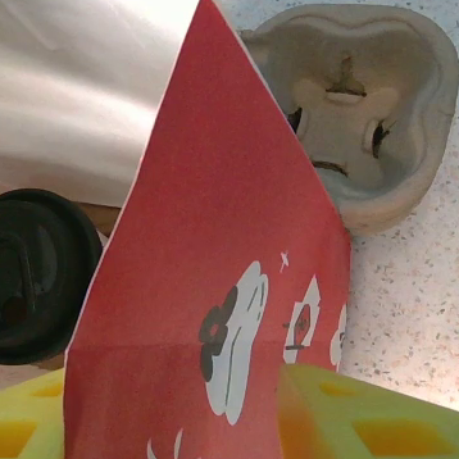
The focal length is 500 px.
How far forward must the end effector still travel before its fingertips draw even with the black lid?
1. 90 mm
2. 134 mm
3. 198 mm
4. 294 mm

2

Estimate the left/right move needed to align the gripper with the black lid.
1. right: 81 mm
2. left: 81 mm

2

